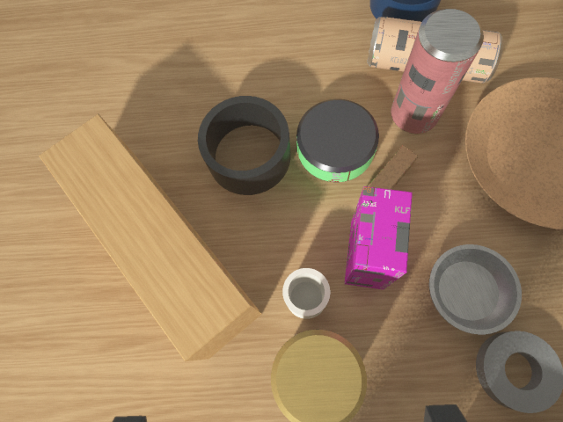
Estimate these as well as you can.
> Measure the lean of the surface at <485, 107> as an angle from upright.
approximately 56°
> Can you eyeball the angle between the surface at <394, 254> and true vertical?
approximately 90°
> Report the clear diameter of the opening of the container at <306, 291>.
approximately 1.3 inches
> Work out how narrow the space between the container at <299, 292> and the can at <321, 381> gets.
approximately 0.6 inches
